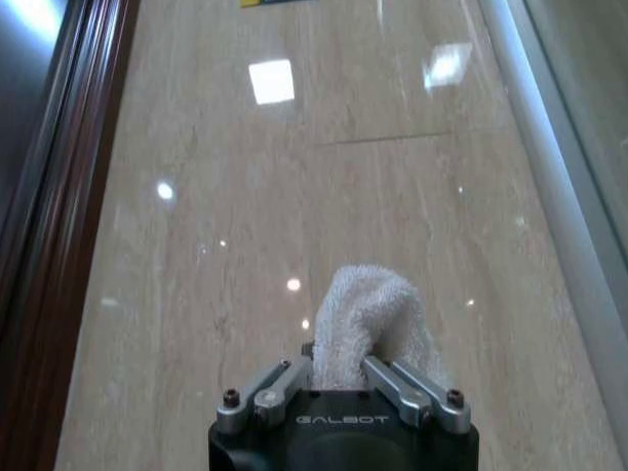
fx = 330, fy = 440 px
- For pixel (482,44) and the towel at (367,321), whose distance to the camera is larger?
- pixel (482,44)
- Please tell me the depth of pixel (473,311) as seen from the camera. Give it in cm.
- 31.3 cm
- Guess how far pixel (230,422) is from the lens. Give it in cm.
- 11.8 cm
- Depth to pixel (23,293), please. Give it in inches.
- 13.5 in
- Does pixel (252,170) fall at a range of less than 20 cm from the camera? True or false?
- false
